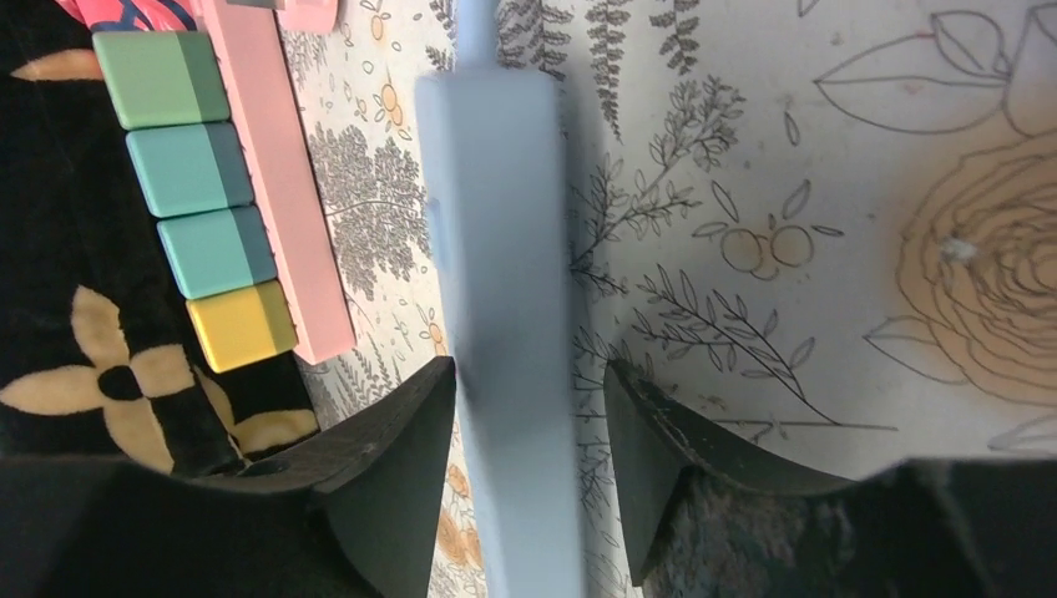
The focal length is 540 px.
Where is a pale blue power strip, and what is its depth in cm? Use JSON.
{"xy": [486, 106], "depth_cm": 11.7}
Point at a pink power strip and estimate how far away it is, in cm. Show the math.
Pixel: (273, 130)
Endpoints: (251, 184), (309, 167)
Apparent span = √((309 − 251)² + (184 − 167)²) = 60 px
Actual span ≈ 2.9 cm
Depth = focal length × actual span ÷ apparent span = 540 × 2.9 ÷ 60 = 26.1 cm
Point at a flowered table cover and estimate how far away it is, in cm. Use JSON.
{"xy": [813, 142], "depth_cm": 9.4}
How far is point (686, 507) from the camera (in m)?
0.077
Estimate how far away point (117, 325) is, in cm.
38.2
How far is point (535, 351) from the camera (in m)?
0.143
